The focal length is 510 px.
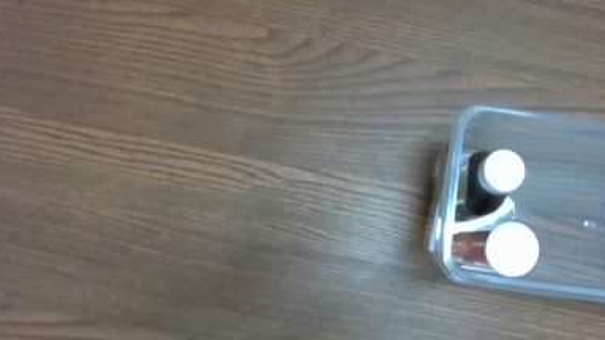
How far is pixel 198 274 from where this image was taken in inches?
17.90

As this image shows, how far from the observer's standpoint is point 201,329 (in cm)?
44.6

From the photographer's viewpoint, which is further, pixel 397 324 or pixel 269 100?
pixel 269 100

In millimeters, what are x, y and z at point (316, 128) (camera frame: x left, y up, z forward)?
(-14, 37, 473)

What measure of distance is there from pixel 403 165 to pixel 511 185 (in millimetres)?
133

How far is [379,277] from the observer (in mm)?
447

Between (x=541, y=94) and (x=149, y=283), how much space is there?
0.397 meters

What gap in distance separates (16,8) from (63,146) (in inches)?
5.28

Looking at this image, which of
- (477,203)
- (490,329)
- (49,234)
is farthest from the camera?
(49,234)

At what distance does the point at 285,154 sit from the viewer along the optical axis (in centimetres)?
47.0

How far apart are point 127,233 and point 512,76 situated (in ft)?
1.245

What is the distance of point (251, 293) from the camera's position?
0.450 m

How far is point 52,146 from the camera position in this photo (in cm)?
47.9

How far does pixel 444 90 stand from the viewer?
475 millimetres

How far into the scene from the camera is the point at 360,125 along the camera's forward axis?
1.548 ft

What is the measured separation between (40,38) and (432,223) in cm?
38.7

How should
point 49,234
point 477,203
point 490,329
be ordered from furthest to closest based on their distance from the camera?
point 49,234 > point 490,329 > point 477,203

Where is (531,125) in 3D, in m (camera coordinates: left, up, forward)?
(-0.178, 0.035, 0.381)

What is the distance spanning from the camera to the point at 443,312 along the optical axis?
44.0cm

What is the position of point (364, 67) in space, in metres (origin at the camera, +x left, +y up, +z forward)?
(-0.059, 0.096, 0.482)

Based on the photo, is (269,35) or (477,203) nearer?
(477,203)

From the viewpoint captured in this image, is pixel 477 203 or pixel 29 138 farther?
pixel 29 138

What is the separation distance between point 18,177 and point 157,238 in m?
0.129
